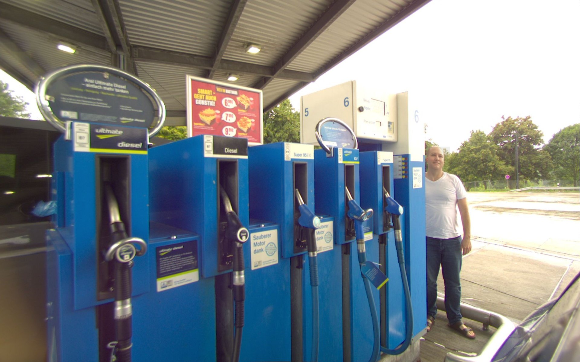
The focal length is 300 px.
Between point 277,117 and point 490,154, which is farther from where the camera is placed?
point 490,154

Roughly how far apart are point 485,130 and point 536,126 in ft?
23.2

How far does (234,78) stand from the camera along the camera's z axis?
1.38 m

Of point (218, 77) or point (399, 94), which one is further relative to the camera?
point (399, 94)

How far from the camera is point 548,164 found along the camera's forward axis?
47214 millimetres

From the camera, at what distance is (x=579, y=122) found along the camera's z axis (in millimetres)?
49575

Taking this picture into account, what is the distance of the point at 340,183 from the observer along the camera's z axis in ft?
7.06

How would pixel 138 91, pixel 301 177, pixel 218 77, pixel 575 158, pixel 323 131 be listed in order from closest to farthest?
1. pixel 138 91
2. pixel 218 77
3. pixel 323 131
4. pixel 301 177
5. pixel 575 158

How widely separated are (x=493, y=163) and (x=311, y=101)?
5596 cm

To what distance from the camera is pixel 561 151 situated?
48.9 metres

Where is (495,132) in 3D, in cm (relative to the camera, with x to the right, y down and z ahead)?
(3539, -728, 5068)

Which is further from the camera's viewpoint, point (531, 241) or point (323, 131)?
point (531, 241)

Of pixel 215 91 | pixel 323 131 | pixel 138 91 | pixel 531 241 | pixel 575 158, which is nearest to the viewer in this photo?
pixel 138 91

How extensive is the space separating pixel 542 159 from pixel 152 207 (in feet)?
201

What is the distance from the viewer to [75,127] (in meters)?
2.08

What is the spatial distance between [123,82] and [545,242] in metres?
8.98

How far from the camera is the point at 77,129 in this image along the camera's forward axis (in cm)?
206

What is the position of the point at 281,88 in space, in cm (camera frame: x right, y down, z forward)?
(-2, -44, 153)

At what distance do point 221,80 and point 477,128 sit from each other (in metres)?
59.8

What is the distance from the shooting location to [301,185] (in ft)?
6.65

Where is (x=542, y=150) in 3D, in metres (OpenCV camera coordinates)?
(40.96, -4.10, 47.90)

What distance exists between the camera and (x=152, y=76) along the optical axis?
3.41 ft

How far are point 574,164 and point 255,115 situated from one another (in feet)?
236
